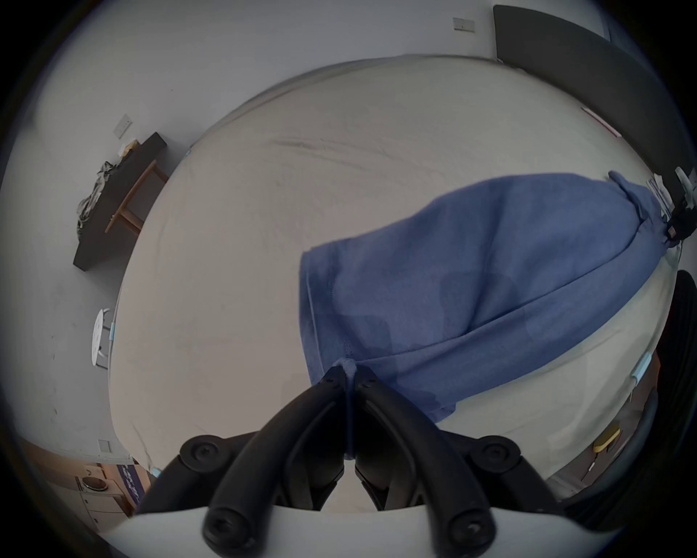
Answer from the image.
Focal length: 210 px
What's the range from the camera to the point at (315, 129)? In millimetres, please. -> 311 mm
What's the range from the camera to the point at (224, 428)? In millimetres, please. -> 137 mm
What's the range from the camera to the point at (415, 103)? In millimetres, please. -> 287 mm
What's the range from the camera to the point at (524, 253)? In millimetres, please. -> 125 mm
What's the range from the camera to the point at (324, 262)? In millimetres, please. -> 172 mm
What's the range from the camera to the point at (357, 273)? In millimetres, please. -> 157 mm
